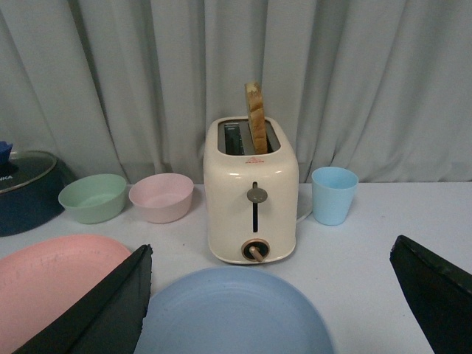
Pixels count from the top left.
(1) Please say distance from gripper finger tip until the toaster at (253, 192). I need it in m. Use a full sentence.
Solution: The separation between the fingertips and the toaster at (253, 192) measures 0.245 m.
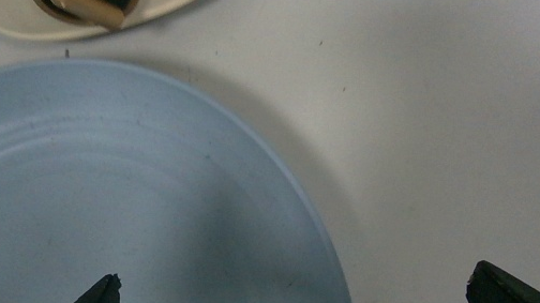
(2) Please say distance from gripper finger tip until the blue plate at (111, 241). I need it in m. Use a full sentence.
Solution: The separation between the fingertips and the blue plate at (111, 241) measures 0.086 m.
